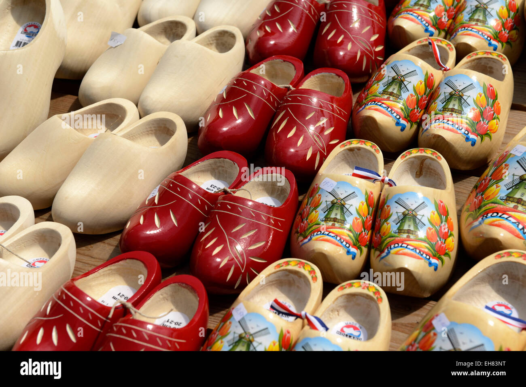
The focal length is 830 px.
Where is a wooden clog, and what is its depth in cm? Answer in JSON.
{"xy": [417, 225], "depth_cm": 73.4}
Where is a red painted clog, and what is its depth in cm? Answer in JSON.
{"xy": [90, 305], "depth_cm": 71.0}
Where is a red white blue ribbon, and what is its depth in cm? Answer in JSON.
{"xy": [301, 315], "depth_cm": 69.0}
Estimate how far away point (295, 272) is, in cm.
73.9
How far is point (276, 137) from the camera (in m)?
0.849
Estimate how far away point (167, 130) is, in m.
0.906
